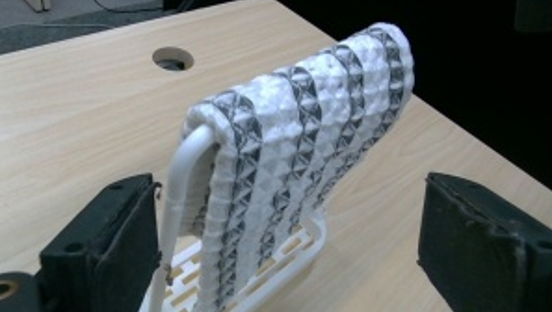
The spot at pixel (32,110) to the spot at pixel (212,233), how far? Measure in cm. 30.0
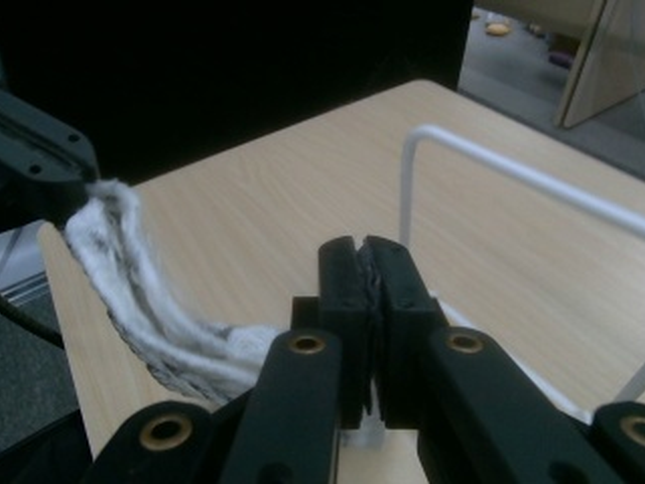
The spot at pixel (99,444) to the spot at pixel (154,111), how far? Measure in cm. 99.9
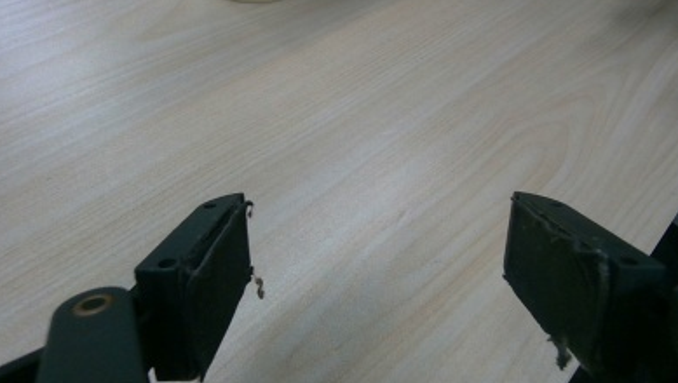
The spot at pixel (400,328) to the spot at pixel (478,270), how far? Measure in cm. 3.9
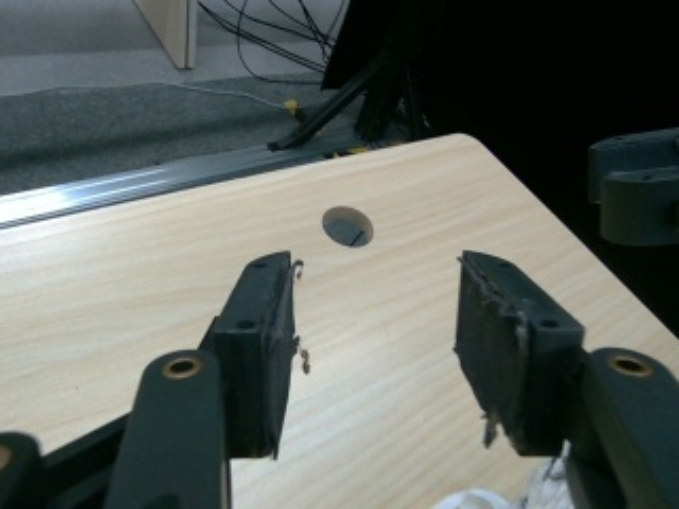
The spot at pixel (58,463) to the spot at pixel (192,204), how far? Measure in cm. 34.7
